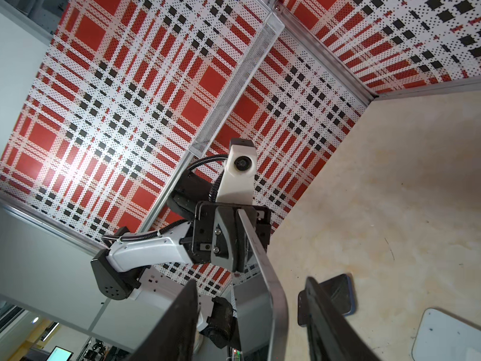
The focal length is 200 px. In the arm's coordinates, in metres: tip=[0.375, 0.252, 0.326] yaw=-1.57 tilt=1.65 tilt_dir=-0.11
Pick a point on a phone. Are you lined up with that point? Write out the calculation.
Phone: pixel (337, 287)
Going straight down, the gripper lands at: (263, 303)
Offset right in the image: about -0.085 m, ignoring height (the point only appears right of the landing spot because of the viewpoint)
Offset up in the image: about 0.245 m
Image right, in the arm's axes = (cos(yaw), sin(yaw)) = (cos(-1.57), sin(-1.57)) = (0.001, -1.000)
Image up, in the arm's axes = (-sin(yaw), cos(yaw)) = (1.000, 0.001)
Move = offset right * image right + offset up * image up = -0.085 * (0.001, -1.000) + 0.245 * (1.000, 0.001) = (0.245, 0.085) m
New position = tip + move = (0.375, 0.252) + (0.245, 0.085) = (0.620, 0.337) m
Distance to move = sqrt(0.245^2 + 0.085^2) = 0.259 m
Lined up (within 0.02 m)? 0.259 >= 0.02, so no
